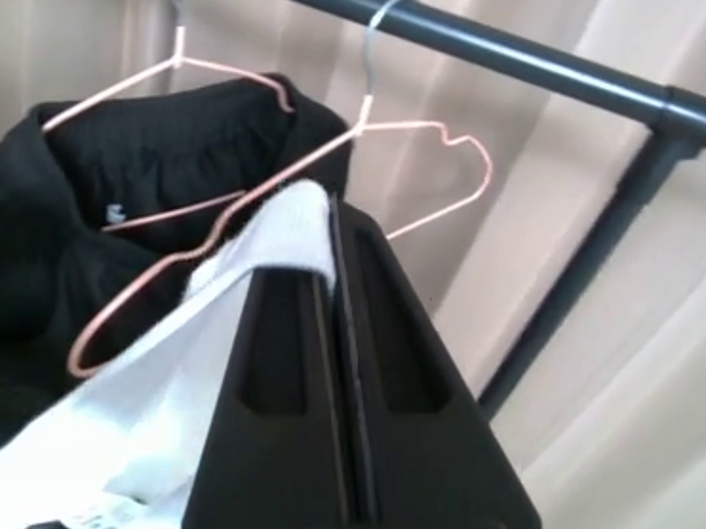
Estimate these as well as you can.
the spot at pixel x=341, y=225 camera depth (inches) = 4.7
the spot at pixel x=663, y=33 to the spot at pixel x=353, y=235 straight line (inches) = 22.8
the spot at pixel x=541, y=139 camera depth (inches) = 26.0
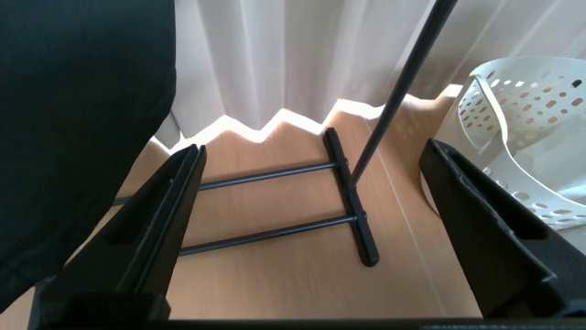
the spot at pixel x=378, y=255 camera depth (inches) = 28.9
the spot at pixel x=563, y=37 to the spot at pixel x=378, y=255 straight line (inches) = 27.6
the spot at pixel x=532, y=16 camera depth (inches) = 26.2
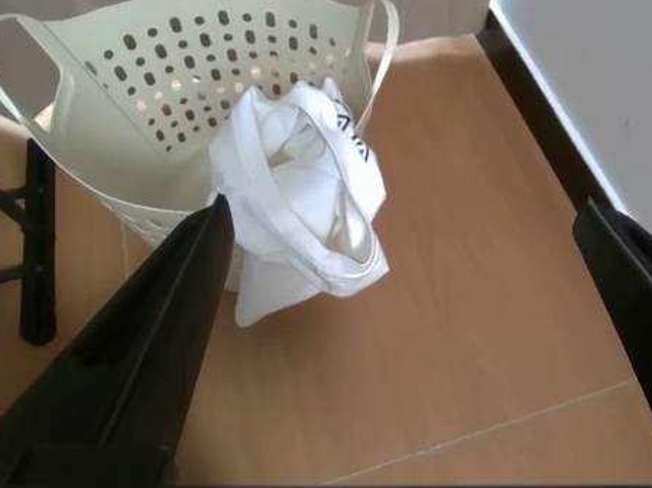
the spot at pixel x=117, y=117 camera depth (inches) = 28.5
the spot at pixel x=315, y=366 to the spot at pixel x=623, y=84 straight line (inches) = 24.7
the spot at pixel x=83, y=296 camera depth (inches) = 31.3
